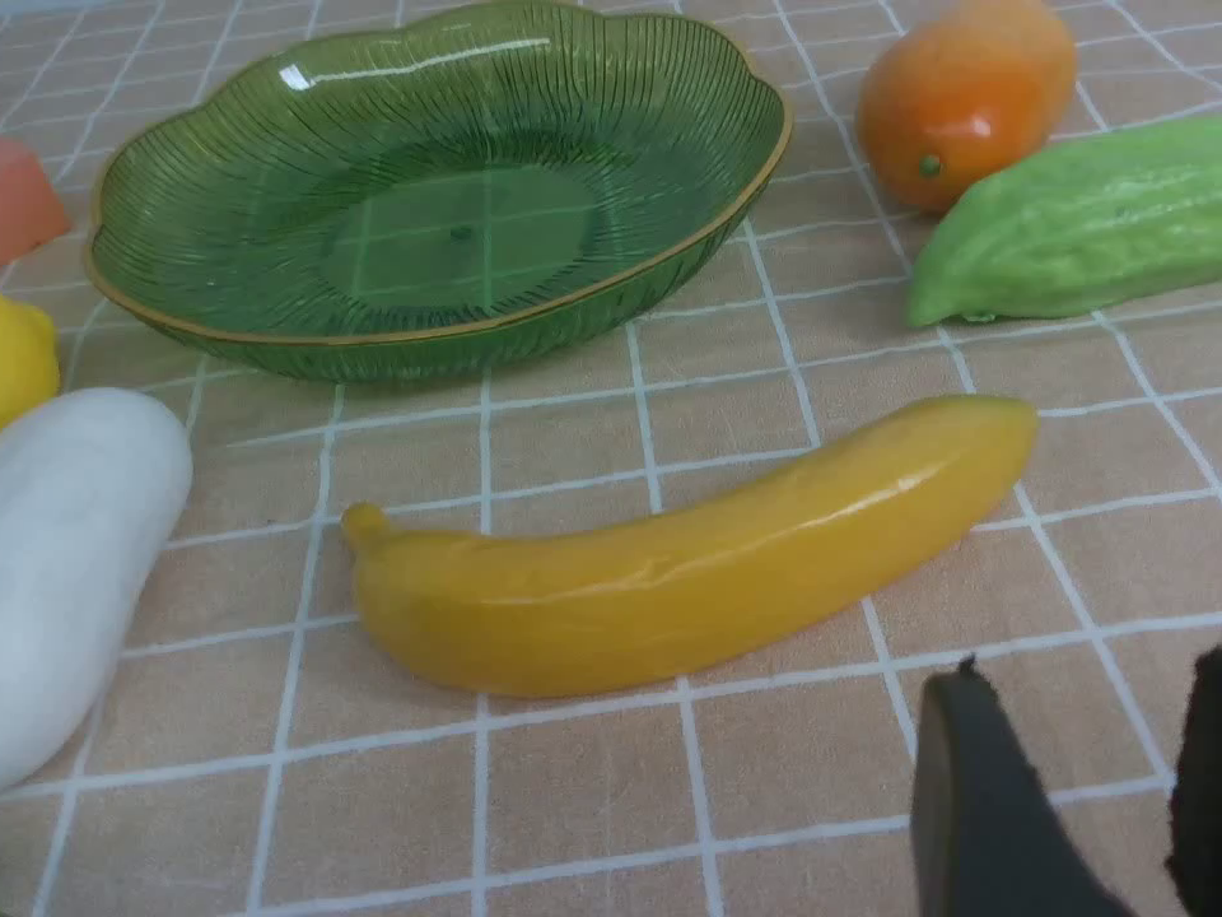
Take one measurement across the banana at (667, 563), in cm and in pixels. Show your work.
Actual span ≈ 16.0 cm
Opposite edges: (362, 621), (1002, 501)
Span in the image = √((1002 − 362)² + (621 − 501)²) = 651 px
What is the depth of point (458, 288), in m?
0.414
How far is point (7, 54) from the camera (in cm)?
64.7
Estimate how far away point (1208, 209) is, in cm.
34.1
